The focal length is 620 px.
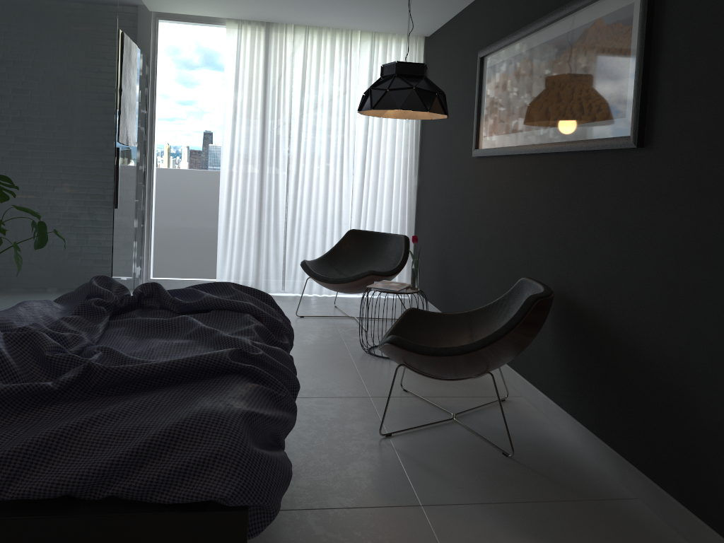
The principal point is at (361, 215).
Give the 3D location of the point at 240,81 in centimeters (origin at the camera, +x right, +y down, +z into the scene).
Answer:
(-110, -122, 568)

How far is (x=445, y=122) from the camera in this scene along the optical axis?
516cm

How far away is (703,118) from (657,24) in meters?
0.49

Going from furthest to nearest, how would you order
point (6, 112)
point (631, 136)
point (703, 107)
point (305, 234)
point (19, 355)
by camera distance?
point (305, 234) → point (6, 112) → point (631, 136) → point (703, 107) → point (19, 355)

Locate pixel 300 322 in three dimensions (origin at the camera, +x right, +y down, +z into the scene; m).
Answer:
(-0.48, 0.83, 4.86)

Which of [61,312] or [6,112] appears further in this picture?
[6,112]

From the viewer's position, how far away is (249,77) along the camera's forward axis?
5.64m

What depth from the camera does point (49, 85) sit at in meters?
4.35

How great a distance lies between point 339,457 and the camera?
2.58 metres

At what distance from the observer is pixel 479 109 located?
14.1ft

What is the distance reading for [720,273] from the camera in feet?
6.62

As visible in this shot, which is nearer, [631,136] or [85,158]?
[631,136]

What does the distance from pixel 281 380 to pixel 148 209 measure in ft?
12.7

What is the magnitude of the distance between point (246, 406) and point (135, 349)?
0.63 metres

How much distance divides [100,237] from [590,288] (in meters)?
3.36

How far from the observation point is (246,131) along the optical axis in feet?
18.6

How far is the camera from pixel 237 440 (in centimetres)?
161

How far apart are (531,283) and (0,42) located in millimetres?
3841

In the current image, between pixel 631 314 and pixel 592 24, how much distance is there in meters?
1.33

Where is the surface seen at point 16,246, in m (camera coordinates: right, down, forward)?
(-2.12, 0.19, 3.83)

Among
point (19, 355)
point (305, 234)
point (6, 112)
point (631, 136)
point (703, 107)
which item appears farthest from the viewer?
point (305, 234)

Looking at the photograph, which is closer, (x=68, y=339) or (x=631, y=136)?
(x=68, y=339)

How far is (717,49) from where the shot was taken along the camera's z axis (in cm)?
207
